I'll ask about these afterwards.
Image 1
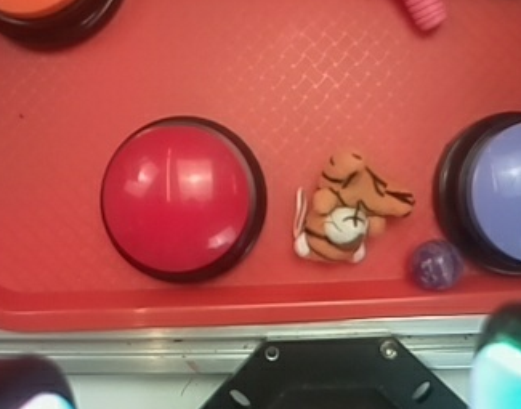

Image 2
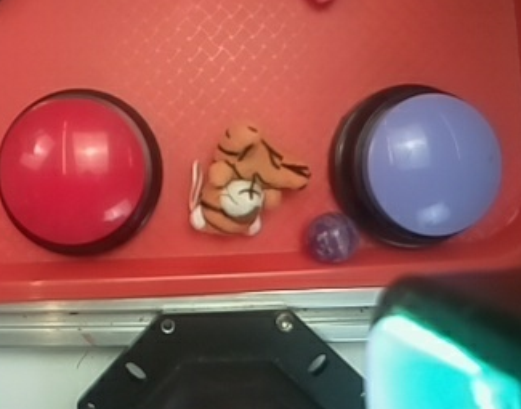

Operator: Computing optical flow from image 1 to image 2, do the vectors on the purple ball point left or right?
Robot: left
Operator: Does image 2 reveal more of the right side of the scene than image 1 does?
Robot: yes
